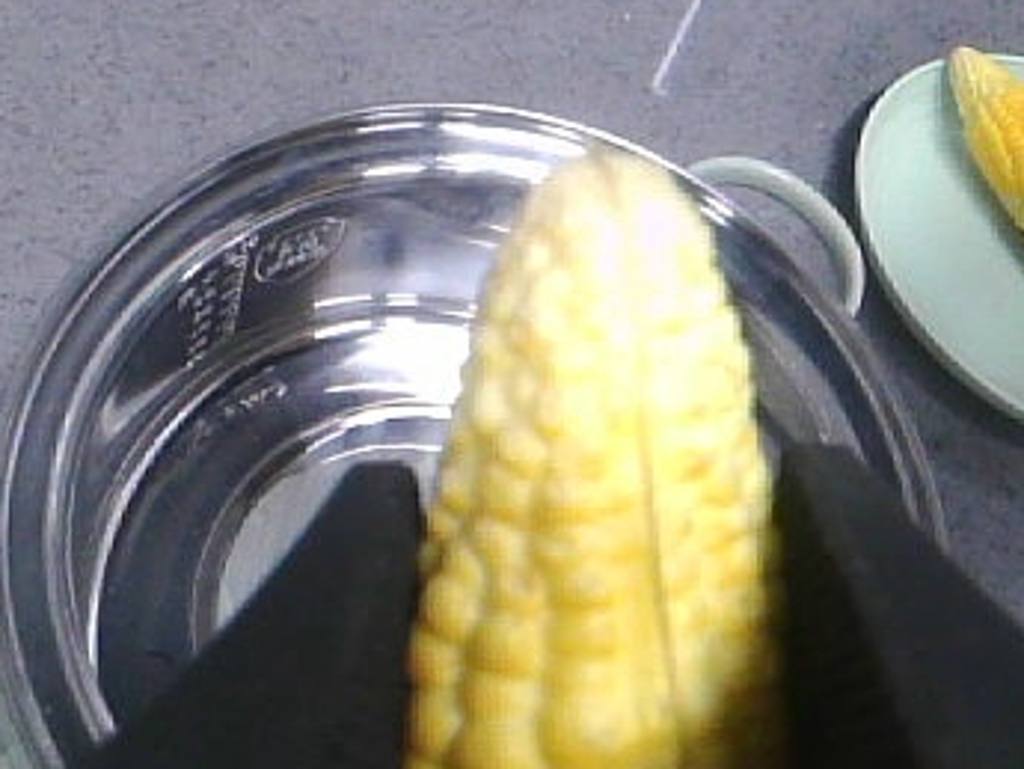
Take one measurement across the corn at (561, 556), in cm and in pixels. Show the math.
True size ≈ 2.4 cm
Opposite edges: (422, 556), (773, 556)
Size in the image = 773 - 422 = 351 px
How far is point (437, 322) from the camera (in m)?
0.434
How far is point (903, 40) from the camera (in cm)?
70.1
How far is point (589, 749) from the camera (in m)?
0.086
